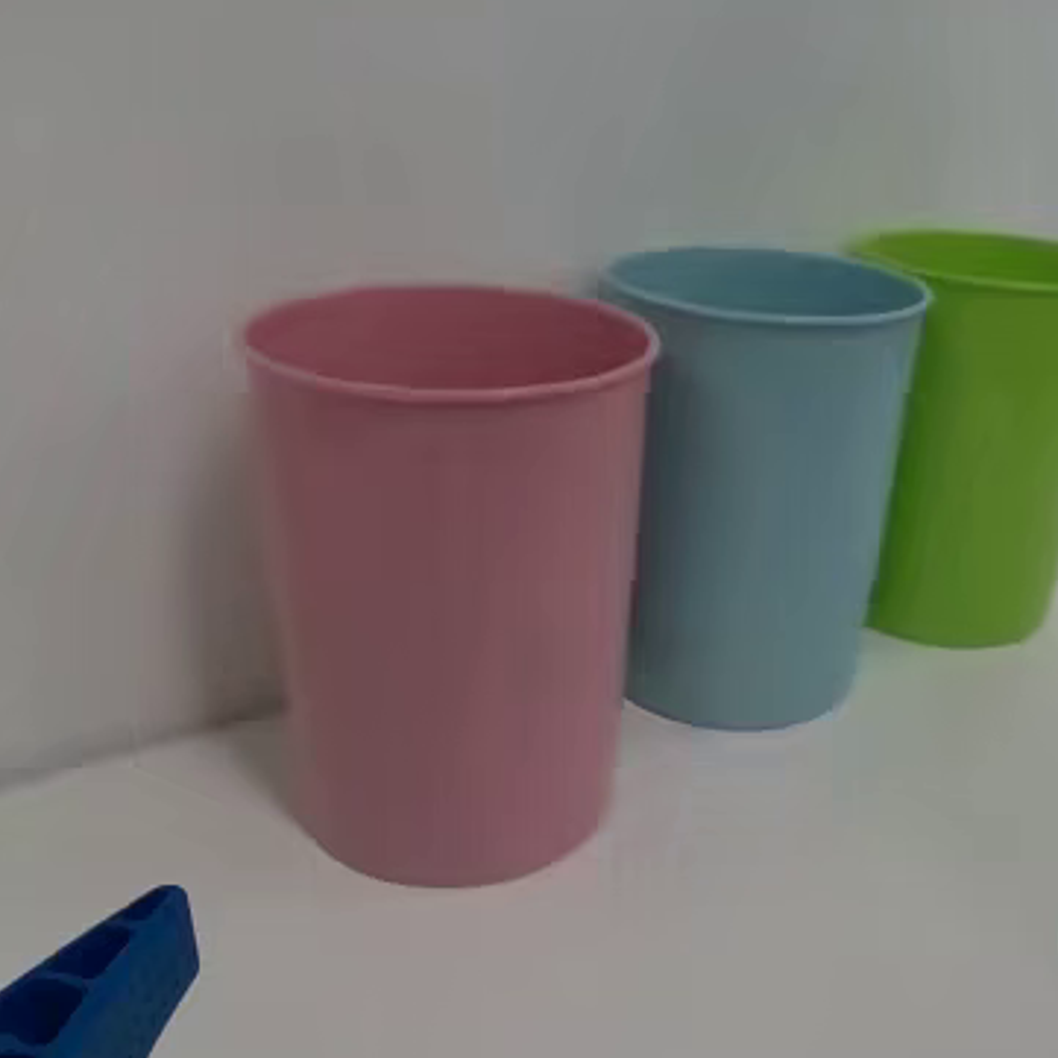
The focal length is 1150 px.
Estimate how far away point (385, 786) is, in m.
0.474
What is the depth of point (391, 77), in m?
0.516
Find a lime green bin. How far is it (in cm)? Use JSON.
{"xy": [1012, 361], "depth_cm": 62.0}
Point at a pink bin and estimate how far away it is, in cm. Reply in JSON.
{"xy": [452, 531], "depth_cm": 41.5}
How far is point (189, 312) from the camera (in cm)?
50.8
